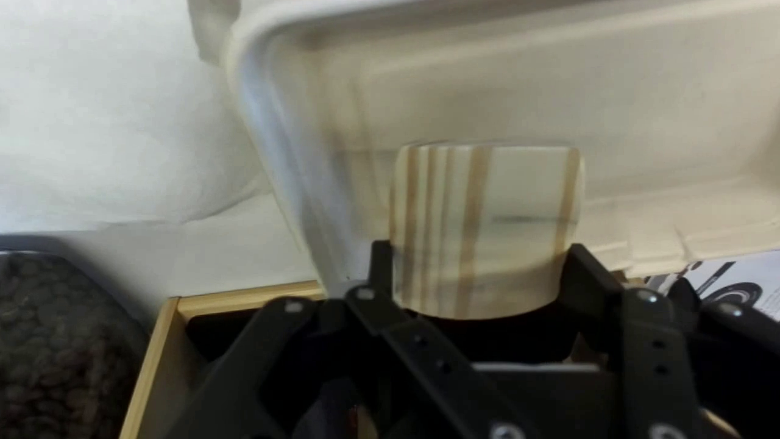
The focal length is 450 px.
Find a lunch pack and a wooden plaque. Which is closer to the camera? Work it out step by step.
Lunch pack: pixel (609, 91), depth ≈ 18.5 cm
Wooden plaque: pixel (488, 214), depth ≈ 15.5 cm
Depths: 15.5 < 18.5
Closer to the camera: wooden plaque
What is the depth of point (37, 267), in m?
0.200
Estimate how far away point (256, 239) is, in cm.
22.3
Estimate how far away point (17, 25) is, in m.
0.146
